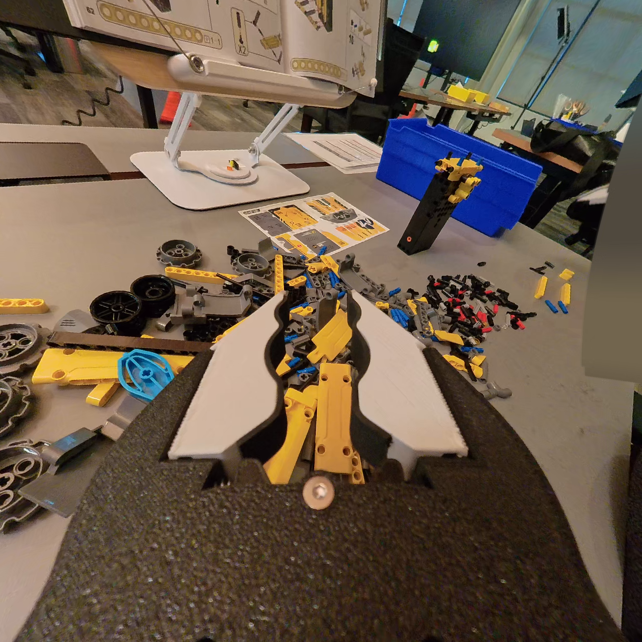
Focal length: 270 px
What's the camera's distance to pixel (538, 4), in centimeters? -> 427.5 centimeters
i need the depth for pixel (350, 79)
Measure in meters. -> 0.347 meters
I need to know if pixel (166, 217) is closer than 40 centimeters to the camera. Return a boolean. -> True
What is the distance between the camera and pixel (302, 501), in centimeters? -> 5.1 centimeters
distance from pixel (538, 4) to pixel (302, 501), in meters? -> 7.437 meters
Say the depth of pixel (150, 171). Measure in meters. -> 0.362 meters
